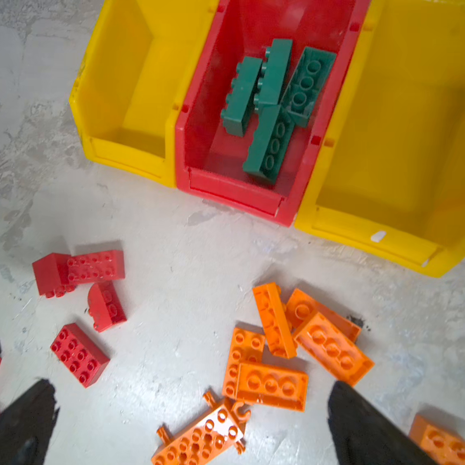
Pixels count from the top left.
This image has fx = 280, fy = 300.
From the camera's view, to sweep the green legos located at (267, 98) away from the gripper, do you sweep to the right? Return JSON. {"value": "yes"}
When packing items in order from the camera's right side to its left side, would the gripper be packed before the orange legos located at (269, 382)? Return JSON. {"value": "no"}
